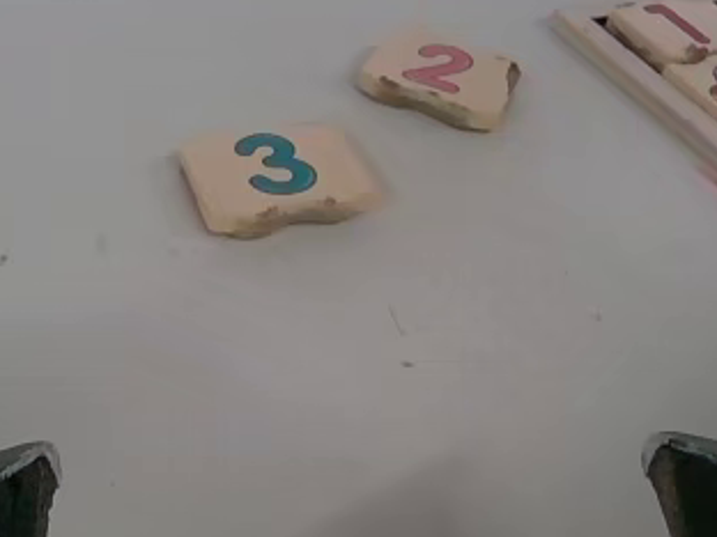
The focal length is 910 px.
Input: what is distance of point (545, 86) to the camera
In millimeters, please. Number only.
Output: 233
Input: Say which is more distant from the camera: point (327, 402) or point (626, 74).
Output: point (626, 74)
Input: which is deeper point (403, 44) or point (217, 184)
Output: point (403, 44)
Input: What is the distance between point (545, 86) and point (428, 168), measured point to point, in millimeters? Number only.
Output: 52
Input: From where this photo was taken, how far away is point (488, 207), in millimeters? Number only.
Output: 192
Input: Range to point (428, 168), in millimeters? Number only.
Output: 199
